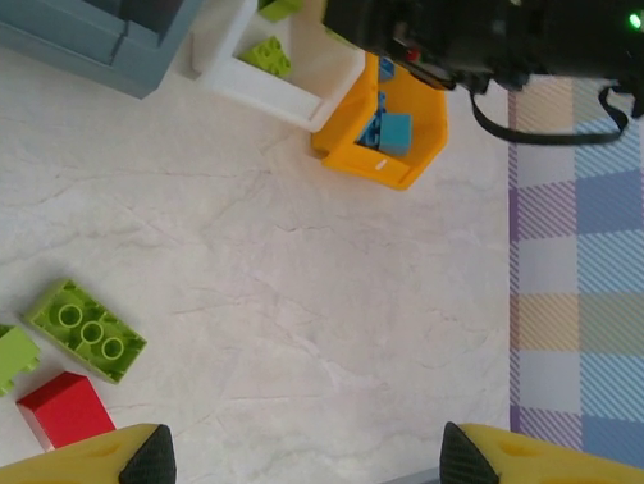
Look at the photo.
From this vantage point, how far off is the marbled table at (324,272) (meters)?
0.465 m

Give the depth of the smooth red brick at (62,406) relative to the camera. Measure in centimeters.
26.0 cm

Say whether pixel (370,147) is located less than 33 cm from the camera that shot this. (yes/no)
no

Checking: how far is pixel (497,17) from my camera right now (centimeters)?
25.3 cm

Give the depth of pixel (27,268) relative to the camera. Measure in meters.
0.282 m

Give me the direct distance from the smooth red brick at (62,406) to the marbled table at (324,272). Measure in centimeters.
25.6 cm

